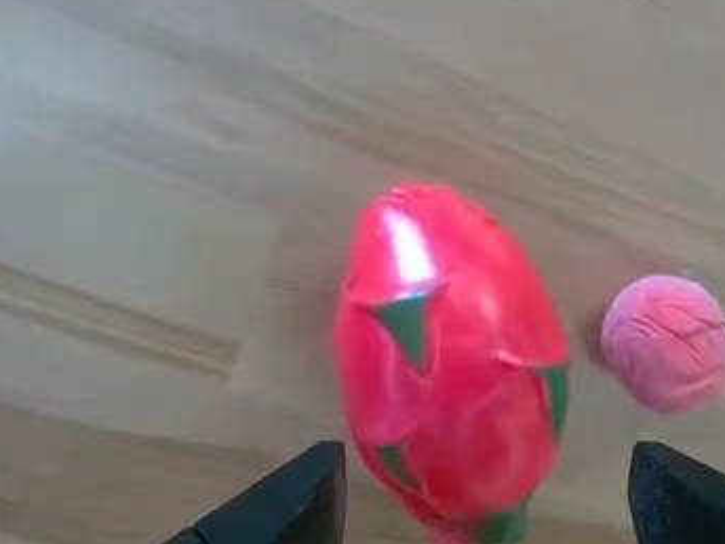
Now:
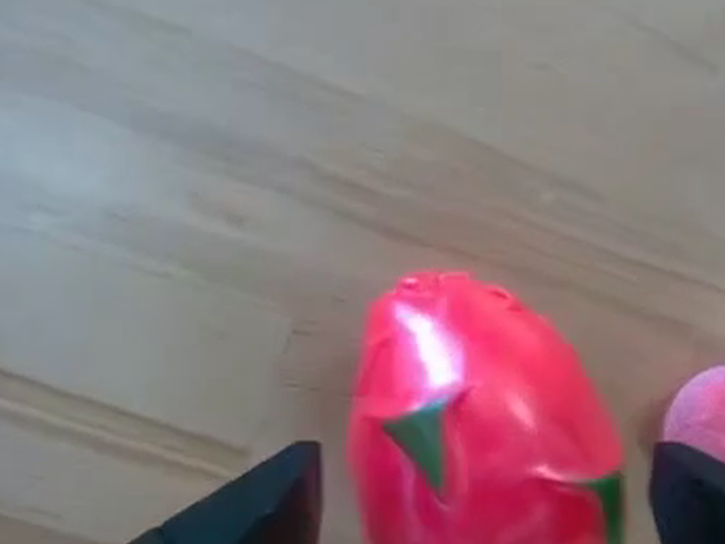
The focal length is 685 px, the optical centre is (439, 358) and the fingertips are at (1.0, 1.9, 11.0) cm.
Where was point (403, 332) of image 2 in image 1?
[391, 234]
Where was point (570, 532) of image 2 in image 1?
[522, 408]
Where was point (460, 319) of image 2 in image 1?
[441, 226]
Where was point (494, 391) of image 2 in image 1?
[467, 287]
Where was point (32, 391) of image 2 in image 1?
[31, 285]
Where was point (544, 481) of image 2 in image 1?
[504, 364]
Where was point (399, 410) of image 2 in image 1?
[386, 298]
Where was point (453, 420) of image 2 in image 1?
[433, 309]
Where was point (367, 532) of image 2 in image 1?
[349, 400]
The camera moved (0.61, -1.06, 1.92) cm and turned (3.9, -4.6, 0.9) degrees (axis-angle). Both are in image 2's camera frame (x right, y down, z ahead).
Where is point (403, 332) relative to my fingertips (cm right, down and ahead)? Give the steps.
Match in image 1: (391, 234)
Lens distortion: small
Corrected for the turn = (391, 234) rotated by (-3.9, 4.6, -0.9) degrees = (445, 282)
Parallax in y = 282 - 332 = -50 px
Pixels from centre = 282 - 358 = -76 px
Depth = (focal length · move down - pixels from centre · move ahead) / parallax = (685 · (-1.06) - (-76) · 1.92) / (-50) = (-726.1 - (-145.92)) / (-50) = -580.18 / (-50) = 11.6 cm
Right of the camera = (x - centre x) · depth / focal length = (403 - 439) · 11.6 / 685 = -0.6 cm
Down from the camera = (y - centre y) · depth / focal length = (332 - 358) · 11.6 / 685 = -0.4 cm
Offset = (right, down, depth) - fingertips = (-0.6, -0.4, 11.6) - (1.0, 1.9, 11.0) = (-1.6, -2.3, 0.6) cm
If I closed now, would that point be between the fingertips? no
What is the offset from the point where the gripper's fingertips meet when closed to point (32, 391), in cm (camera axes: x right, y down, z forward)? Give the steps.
Match in image 1: (31, 285)
Lens distortion: small
Corrected for the turn = (31, 285) rotated by (-3.9, 4.6, -0.9) degrees = (103, 340)
Parallax in x = 103 - 32 = 71 px
Pixels from centre = 103 - 439 = -336 px
Depth = (focal length · move right - pixels from centre · move ahead) / parallax = (685 · 0.61 - (-336) · 1.92) / 71 = (417.85 - (-645.12)) / 71 = 1062.97 / 71 = 15.0 cm
Right of the camera = (x - centre x) · depth / focal length = (32 - 439) · 15.0 / 685 = -8.9 cm
Down from the camera = (y - centre y) · depth / focal length = (391 - 358) · 15.0 / 685 = 0.7 cm
Offset = (right, down, depth) - fingertips = (-8.9, 0.7, 15.0) - (1.0, 1.9, 11.0) = (-9.9, -1.2, 4.0) cm
If I closed now, would that point be between the fingertips? no
